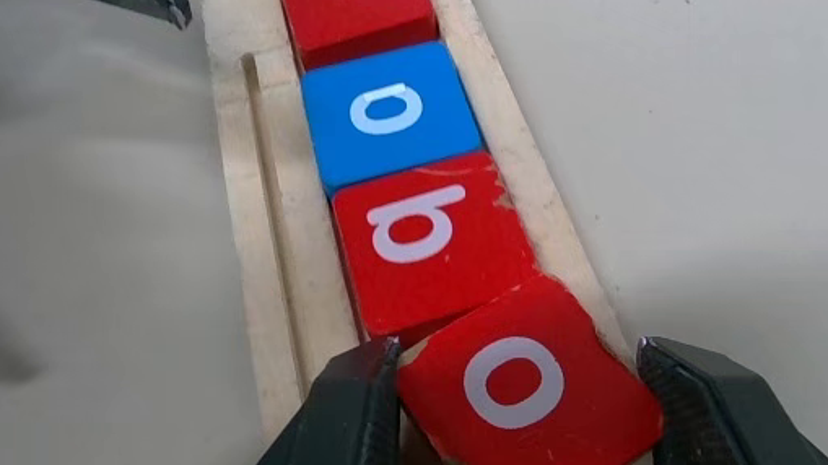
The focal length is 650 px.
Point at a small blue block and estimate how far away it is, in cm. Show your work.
Position in the image: (391, 112)
Edges: (311, 136), (463, 88)
Apparent span = √((463 − 311)² + (136 − 88)²) = 159 px
True span ≈ 3.1 cm
Depth = focal length × true span ÷ apparent span = 650 × 3.1 ÷ 159 = 12.7 cm
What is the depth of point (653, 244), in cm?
11.7
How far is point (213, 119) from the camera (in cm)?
14.1
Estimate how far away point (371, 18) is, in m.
0.137
